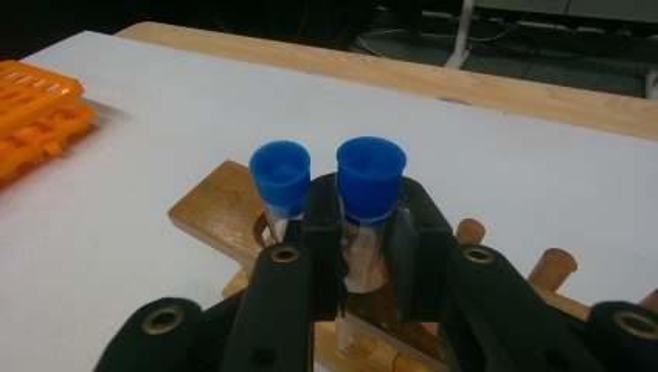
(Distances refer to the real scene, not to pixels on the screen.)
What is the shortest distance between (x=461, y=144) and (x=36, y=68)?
395mm

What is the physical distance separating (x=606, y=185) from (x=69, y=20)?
4.418ft

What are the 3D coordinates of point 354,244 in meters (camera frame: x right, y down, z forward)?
(0.006, 0.014, 0.080)

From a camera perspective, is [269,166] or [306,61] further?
[306,61]

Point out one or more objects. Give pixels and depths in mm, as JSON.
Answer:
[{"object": "blue-capped tube", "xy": [368, 203], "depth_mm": 69}]

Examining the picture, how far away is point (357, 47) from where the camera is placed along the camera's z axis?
5.748 ft

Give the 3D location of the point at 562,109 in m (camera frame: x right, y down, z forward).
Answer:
(0.224, -0.074, 0.318)

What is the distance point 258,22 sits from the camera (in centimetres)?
144.9

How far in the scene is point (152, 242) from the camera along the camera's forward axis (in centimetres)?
22.7

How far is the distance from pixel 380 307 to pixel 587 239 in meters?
0.185

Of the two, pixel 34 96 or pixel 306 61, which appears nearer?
pixel 34 96

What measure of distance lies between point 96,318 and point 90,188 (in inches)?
4.78

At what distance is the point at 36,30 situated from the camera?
934mm

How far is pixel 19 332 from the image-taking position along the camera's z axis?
0.191 meters

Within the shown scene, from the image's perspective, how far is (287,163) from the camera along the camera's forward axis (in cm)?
7.9

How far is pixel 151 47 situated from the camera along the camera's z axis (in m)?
0.449

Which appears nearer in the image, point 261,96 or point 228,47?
point 261,96

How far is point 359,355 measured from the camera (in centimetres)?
15.1
